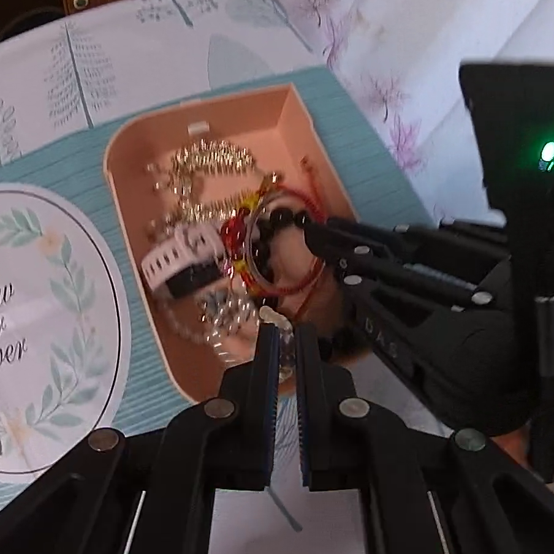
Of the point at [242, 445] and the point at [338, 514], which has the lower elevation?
The point at [338, 514] is lower.
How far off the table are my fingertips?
I'd estimate 4.1 in.
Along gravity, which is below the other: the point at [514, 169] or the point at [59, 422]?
The point at [59, 422] is lower.
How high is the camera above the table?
The camera is at 9.2 in.
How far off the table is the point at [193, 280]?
It's 0.6 in up.
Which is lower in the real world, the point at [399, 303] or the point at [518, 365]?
The point at [399, 303] is lower.
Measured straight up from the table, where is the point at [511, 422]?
Its height is 5.8 in.
